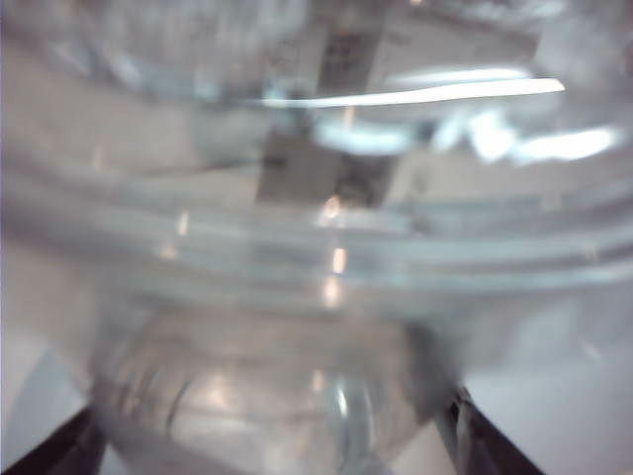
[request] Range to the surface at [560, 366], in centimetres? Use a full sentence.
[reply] The depth of the surface at [560, 366] is 15.4 centimetres.
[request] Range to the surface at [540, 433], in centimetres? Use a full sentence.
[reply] The depth of the surface at [540, 433] is 13.4 centimetres.
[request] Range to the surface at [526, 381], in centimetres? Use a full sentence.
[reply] The depth of the surface at [526, 381] is 14.7 centimetres.
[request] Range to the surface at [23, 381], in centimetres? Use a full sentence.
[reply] The depth of the surface at [23, 381] is 14.1 centimetres.
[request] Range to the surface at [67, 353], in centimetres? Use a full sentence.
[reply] The depth of the surface at [67, 353] is 14.9 centimetres.
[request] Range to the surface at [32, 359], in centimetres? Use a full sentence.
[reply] The depth of the surface at [32, 359] is 14.6 centimetres.
